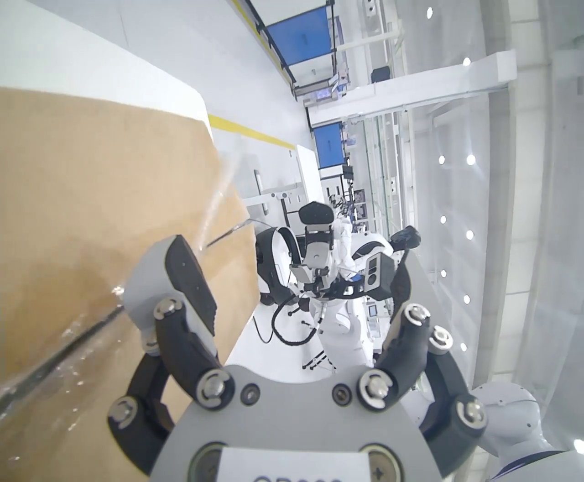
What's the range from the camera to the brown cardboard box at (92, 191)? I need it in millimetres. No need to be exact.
111 mm
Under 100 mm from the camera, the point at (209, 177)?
no
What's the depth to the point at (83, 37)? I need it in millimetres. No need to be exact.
253 mm
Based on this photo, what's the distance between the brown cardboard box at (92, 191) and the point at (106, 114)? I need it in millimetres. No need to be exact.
56 mm
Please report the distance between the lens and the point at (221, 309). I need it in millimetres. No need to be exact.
218 mm
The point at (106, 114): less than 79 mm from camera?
no
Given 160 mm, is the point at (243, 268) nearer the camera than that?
no
